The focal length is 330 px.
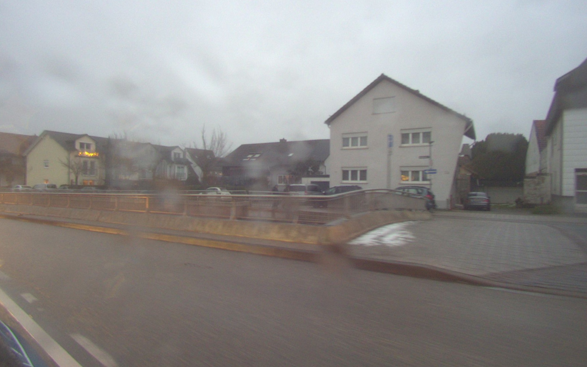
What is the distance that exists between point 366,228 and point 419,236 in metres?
1.21

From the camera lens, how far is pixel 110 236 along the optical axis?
31.3ft

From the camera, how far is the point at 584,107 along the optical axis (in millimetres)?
20756

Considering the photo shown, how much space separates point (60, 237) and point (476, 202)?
2588cm

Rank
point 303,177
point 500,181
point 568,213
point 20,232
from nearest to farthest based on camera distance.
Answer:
point 20,232 → point 568,213 → point 303,177 → point 500,181

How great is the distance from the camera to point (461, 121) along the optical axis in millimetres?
23517

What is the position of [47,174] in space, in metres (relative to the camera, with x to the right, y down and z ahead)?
(-37.33, -1.29, 48.33)

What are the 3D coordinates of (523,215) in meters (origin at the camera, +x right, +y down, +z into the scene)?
(13.18, 1.75, 19.51)

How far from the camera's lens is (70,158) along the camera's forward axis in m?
46.8

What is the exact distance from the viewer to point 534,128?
42.7 m

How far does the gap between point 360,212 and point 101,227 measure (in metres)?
8.43

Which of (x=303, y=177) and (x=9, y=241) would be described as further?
(x=303, y=177)

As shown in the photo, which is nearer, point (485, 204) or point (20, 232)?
point (20, 232)

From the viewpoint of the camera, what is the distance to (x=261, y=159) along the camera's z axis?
45.9 metres

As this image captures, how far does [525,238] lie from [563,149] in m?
20.1

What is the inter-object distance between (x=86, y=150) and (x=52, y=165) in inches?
218

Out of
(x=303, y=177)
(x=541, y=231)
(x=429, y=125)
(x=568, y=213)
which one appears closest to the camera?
(x=541, y=231)

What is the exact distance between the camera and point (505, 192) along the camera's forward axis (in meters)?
42.4

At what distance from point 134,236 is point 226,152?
15.1 metres

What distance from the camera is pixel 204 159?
23797 millimetres

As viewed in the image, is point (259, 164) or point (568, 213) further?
point (259, 164)

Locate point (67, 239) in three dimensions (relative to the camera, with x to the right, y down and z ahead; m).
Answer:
(-6.20, 1.50, 8.77)

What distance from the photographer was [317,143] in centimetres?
4566
